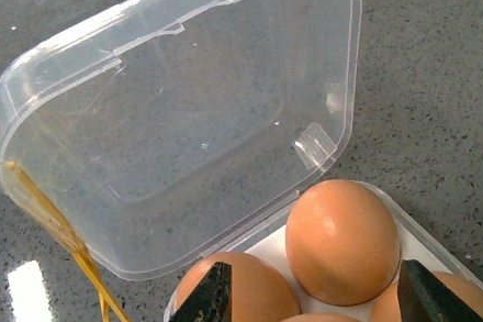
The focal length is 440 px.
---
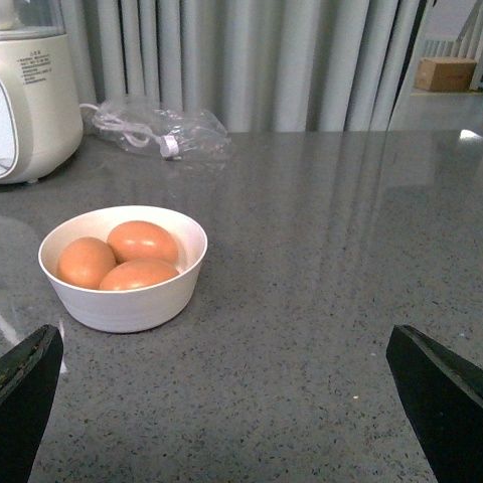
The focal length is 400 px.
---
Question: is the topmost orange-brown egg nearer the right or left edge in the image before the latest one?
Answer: Right.

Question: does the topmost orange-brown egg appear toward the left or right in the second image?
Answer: Left.

